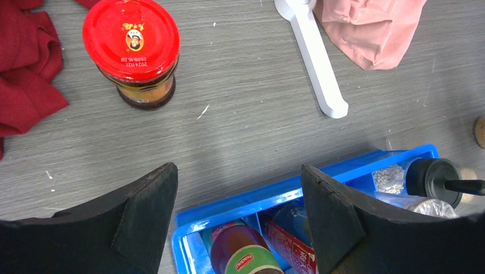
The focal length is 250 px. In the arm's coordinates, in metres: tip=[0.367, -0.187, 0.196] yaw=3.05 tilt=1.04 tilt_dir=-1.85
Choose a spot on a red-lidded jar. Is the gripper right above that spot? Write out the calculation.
Red-lidded jar: at (131, 52)
Going straight down, the gripper lands at: (200, 170)
Error right in the image: about -0.069 m
Error up in the image: about 0.083 m
Image right, in the arm's axes = (cos(yaw), sin(yaw)) = (cos(3.05), sin(3.05)) = (-0.996, 0.091)
Image up, in the arm's axes = (-sin(yaw), cos(yaw)) = (-0.091, -0.996)
Move = error right * image right + error up * image up = -0.069 * (-0.996, 0.091) + 0.083 * (-0.091, -0.996) = (0.061, -0.089) m
Goal = tip + move = (0.367, -0.187) + (0.061, -0.089) = (0.428, -0.276) m
Length of the move = sqrt(0.061^2 + (-0.089)^2) = 0.108 m
Lined up (within 0.02 m)? 0.108 >= 0.02, so no
